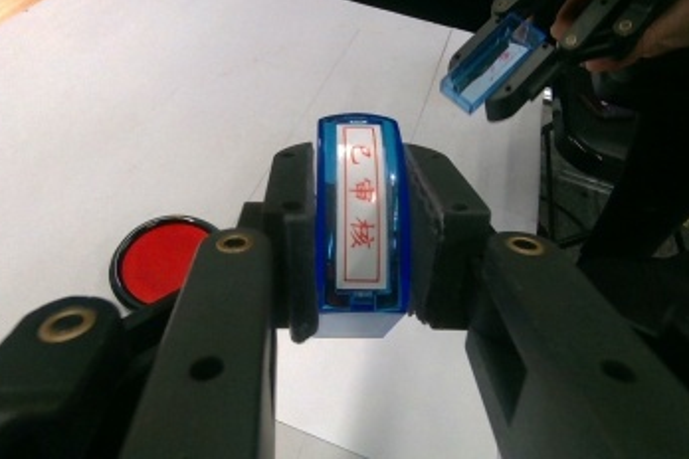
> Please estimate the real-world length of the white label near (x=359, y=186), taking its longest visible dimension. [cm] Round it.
4
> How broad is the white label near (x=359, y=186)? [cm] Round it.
1
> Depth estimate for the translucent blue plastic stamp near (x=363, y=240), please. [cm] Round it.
10
